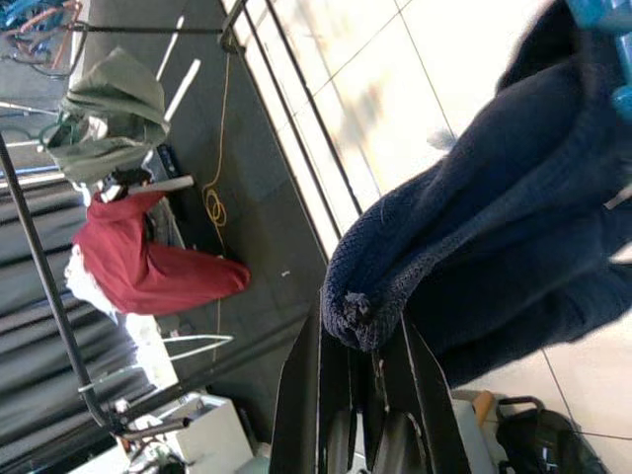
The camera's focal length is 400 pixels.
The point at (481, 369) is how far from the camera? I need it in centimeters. 11.8cm.
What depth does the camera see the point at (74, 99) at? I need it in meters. 0.809m.
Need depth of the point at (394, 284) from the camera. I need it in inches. 3.2in.
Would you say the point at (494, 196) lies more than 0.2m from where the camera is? No.
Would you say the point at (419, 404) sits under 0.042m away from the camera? No.
